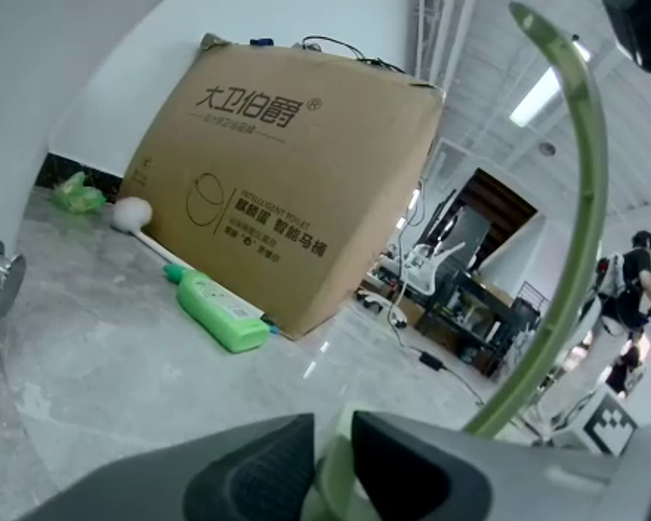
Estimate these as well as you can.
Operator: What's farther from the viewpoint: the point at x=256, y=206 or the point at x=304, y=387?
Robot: the point at x=256, y=206
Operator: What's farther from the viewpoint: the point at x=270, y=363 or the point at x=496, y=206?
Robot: the point at x=496, y=206
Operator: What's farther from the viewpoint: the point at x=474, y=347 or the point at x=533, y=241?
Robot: the point at x=533, y=241
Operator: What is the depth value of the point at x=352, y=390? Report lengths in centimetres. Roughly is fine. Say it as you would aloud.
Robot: thirty-six centimetres
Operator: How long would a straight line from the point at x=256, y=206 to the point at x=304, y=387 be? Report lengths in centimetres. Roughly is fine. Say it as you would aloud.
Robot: thirty-seven centimetres
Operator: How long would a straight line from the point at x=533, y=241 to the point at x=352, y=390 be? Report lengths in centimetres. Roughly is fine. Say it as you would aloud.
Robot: four hundred forty-three centimetres
